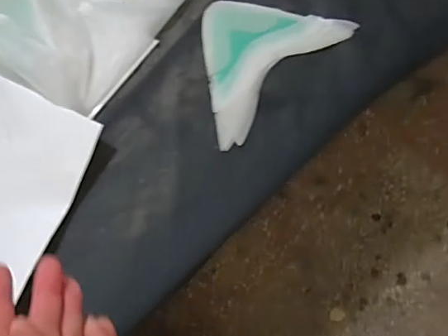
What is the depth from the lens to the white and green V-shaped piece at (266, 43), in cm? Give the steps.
Opposite edges: (221, 152), (353, 22)
Actual size parallel to the image plane: about 19.8 cm
Size in the image = sqrt((353 - 221)^2 + (152 - 22)^2) = 185 px
Focal length: about 470 px
Depth = focal length * actual size / size in the image = 470 * 19.8 / 185 = 50.3 cm
